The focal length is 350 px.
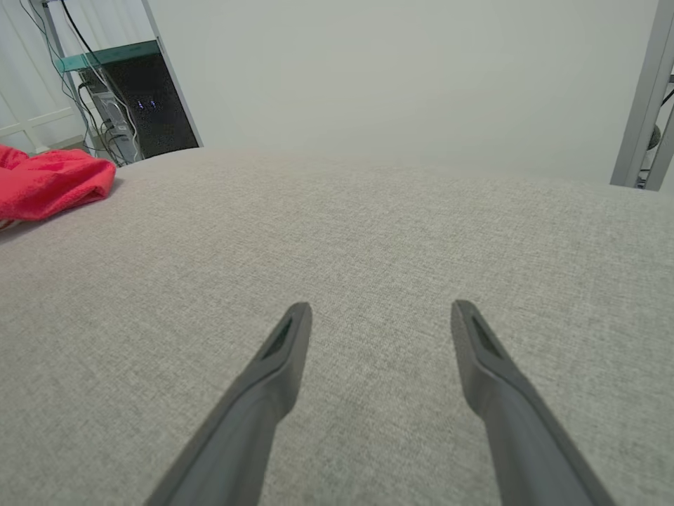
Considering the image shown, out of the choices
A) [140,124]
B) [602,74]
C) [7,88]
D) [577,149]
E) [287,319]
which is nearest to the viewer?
[287,319]

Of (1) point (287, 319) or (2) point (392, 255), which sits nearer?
(1) point (287, 319)

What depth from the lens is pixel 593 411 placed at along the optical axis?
9.6 cm

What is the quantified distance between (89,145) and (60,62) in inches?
14.52

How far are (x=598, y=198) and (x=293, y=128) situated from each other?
675 millimetres

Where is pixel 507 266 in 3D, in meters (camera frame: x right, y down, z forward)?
(0.084, 0.006, 0.163)

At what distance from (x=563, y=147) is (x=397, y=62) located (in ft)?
0.965

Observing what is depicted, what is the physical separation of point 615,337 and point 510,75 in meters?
0.485

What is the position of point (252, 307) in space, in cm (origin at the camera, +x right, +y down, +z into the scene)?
(-4.1, 2.7, 17.1)

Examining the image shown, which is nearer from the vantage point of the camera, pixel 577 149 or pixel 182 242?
pixel 182 242

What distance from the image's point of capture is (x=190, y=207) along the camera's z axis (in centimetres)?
29.8

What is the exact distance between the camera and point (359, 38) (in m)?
0.598

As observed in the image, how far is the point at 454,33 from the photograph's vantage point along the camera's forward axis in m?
0.505

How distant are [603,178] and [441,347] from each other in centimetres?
51.0

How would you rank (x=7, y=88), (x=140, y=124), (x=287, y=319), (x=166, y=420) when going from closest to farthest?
(x=287, y=319) → (x=166, y=420) → (x=140, y=124) → (x=7, y=88)

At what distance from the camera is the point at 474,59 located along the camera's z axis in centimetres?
50.3

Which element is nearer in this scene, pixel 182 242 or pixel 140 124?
pixel 182 242

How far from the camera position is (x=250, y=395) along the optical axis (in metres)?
0.073

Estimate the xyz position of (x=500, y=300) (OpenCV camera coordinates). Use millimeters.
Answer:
(71, 21, 144)

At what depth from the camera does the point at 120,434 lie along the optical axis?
0.129 m

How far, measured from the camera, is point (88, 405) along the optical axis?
0.470ft

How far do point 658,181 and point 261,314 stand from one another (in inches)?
22.40

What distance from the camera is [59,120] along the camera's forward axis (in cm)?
208.1
